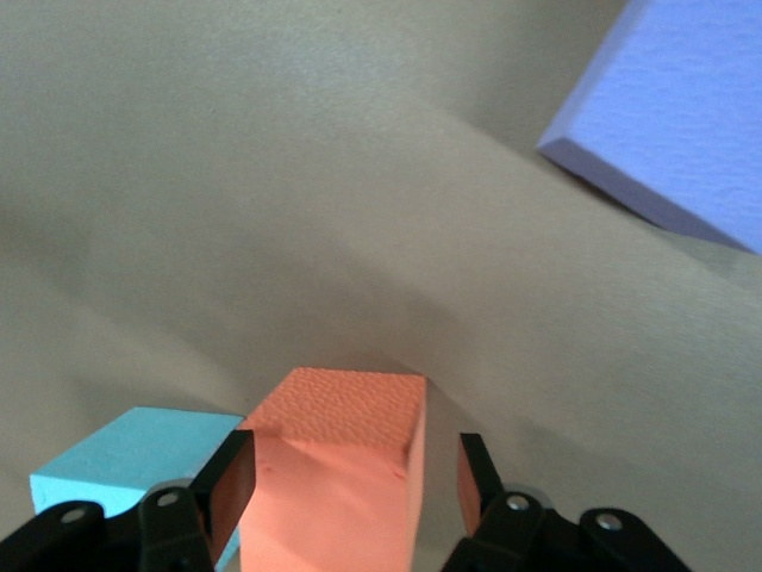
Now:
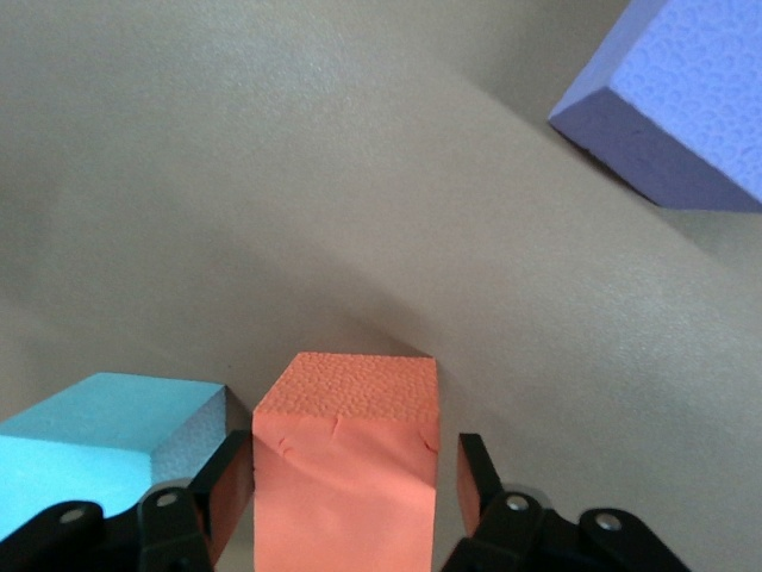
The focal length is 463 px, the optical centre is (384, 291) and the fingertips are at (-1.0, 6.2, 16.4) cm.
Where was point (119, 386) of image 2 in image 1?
[149, 422]
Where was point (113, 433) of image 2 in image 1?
[139, 472]
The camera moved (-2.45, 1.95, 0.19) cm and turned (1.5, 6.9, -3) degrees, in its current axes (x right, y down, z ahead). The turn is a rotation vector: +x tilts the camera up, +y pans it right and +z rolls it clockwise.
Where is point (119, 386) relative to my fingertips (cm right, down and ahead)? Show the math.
Match in image 1: (149, 422)
Lens distortion: small
Without the rotation = (149, 422) rotated by (-1.5, -6.9, 3) degrees = (64, 430)
Parallax in x = 64 - 119 = -55 px
Pixels from centre = 64 - 384 = -320 px
Depth = (focal length * move right - pixels from centre * move ahead) / parallax = (463 * (-2.45) - (-320) * 0.19) / (-55) = (-1134.35 - (-60.8)) / (-55) = -1073.55 / (-55) = 19.5 cm
Right of the camera: about -11.3 cm
Down from the camera: about 4.1 cm
Offset = (right, down, depth) - fingertips = (-11.3, 4.1, 19.5) - (-1.0, 6.2, 16.4) = (-10.3, -2.1, 3.1) cm
Between the fingers? no
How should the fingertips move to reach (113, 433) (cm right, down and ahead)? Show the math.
Match in image 1: (139, 472)
Lens distortion: small
Without the rotation = (139, 472) rotated by (-1.5, -6.9, 3) degrees = (48, 485)
Parallax in x = 48 - 113 = -65 px
Pixels from centre = 48 - 384 = -336 px
Depth = (focal length * move right - pixels from centre * move ahead) / parallax = (463 * (-2.45) - (-336) * 0.19) / (-65) = (-1134.35 - (-63.84)) / (-65) = -1070.51 / (-65) = 16.5 cm
Right of the camera = (x - centre x) * depth / focal length = (113 - 384) * 16.5 / 463 = -9.7 cm
Down from the camera = (y - centre y) * depth / focal length = (433 - 291) * 16.5 / 463 = 5.1 cm
Offset = (right, down, depth) - fingertips = (-9.7, 5.1, 16.5) - (-1.0, 6.2, 16.4) = (-8.7, -1.1, 0.1) cm
Between the fingers? no
